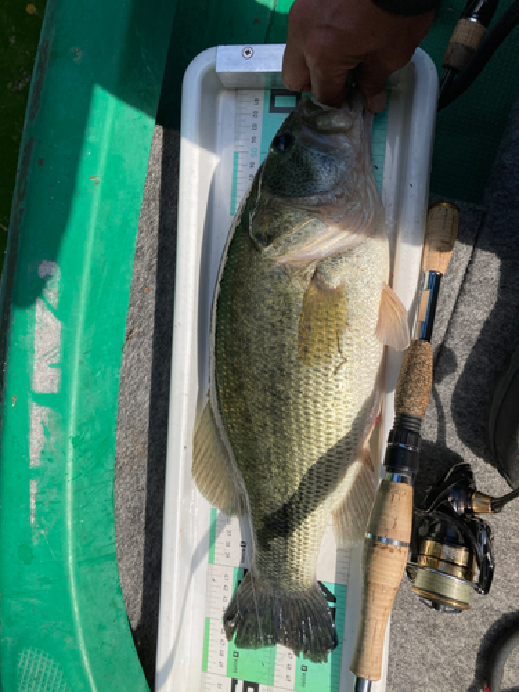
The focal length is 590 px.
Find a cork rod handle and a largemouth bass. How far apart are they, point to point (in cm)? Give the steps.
Cork rod handle: pixel (382, 573), depth ~ 46.3 cm
Largemouth bass: pixel (301, 368), depth ~ 50.2 cm
Difference in the image plane ~ 17.1 cm
Depth difference = 50.2 - 46.3 = 3.9 cm
Straight-line distance = sqrt(difference in the image plane**2 + depth difference**2) = sqrt(17.1**2 + 3.9**2) = 17.5 cm
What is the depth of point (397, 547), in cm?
46.5
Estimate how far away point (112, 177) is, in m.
0.59
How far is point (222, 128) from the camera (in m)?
0.63
